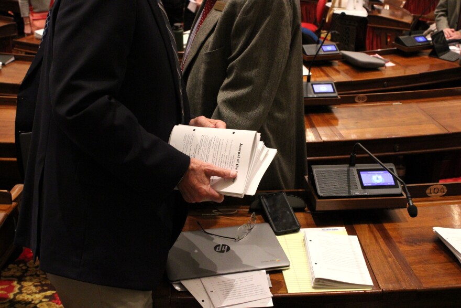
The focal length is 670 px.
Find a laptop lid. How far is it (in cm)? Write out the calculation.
Pixel: (224, 253)
Edges: (167, 259), (281, 247)
Size in pixels = √((281 - 167)² + (259 - 247)²) = 115 px
Physical size ≈ 28.4 cm
Depth = focal length × physical size / size in pixels = 670 × 28.4 / 115 = 165.5 cm
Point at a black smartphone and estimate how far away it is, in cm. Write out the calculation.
Pixel: (279, 213)
Edges: (267, 193), (291, 232)
Size in pixels = √((291 - 267)² + (232 - 193)²) = 46 px
Physical size ≈ 12.4 cm
Depth = focal length × physical size / size in pixels = 670 × 12.4 / 46 = 180.6 cm
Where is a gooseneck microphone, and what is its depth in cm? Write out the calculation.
Pixel: (409, 199)
Edges: (353, 145), (417, 208)
Size in pixels = √((417 - 353)² + (208 - 145)²) = 90 px
Physical size ≈ 22.0 cm
Depth = focal length × physical size / size in pixels = 670 × 22.0 / 90 = 163.8 cm
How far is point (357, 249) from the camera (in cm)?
169.8
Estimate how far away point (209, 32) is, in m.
1.91
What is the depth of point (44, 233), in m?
1.43
